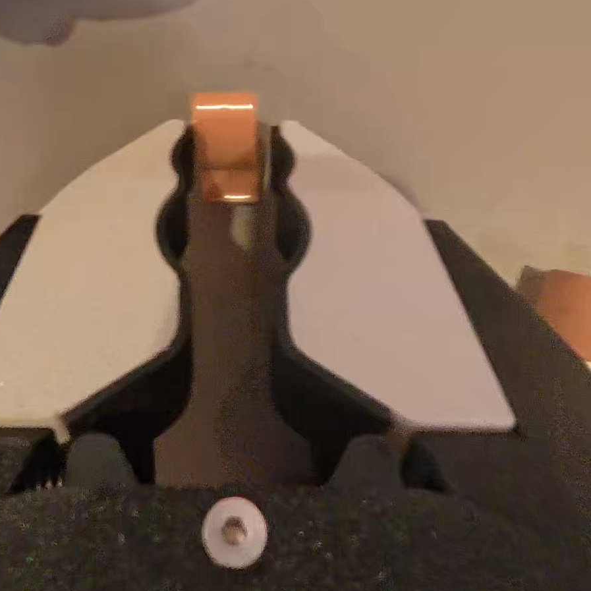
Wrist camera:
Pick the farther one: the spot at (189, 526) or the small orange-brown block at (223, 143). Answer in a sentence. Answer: Between the spot at (189, 526) and the small orange-brown block at (223, 143), the one lying at greater depth is the small orange-brown block at (223, 143).
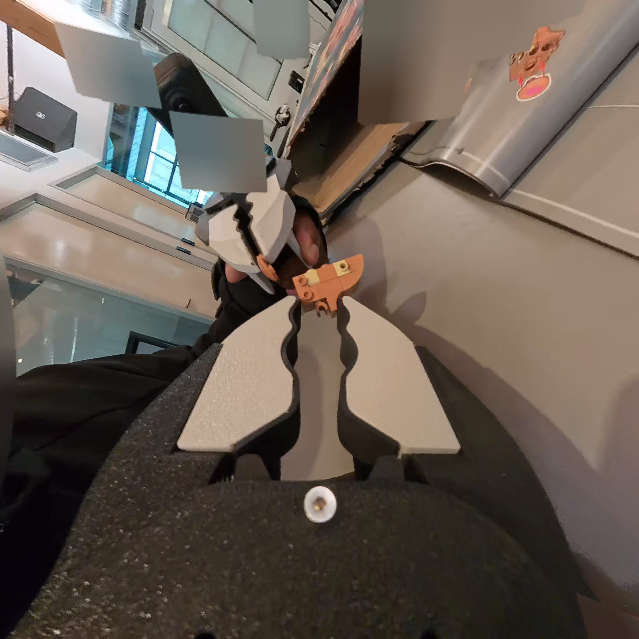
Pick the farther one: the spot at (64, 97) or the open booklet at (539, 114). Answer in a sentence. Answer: Between the spot at (64, 97) and the open booklet at (539, 114), the one lying at greater depth is the spot at (64, 97).
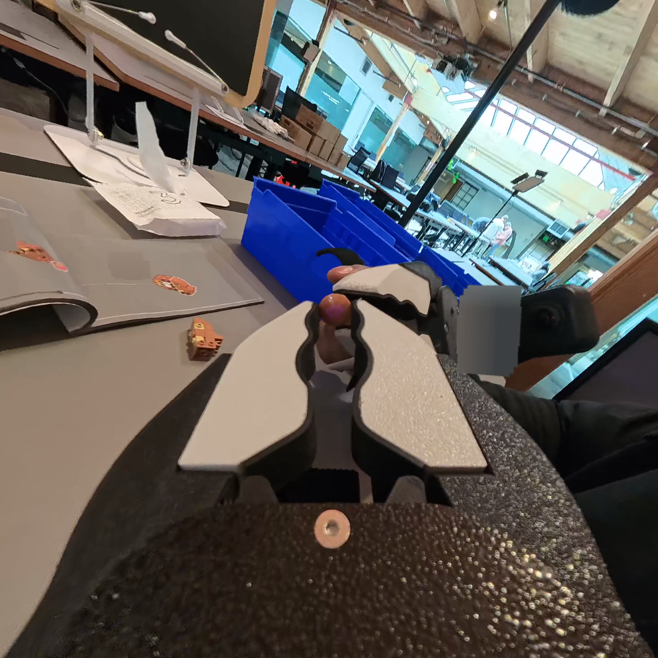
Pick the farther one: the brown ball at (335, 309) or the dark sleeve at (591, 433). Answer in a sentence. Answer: Between the brown ball at (335, 309) and the dark sleeve at (591, 433), the one lying at greater depth is the dark sleeve.
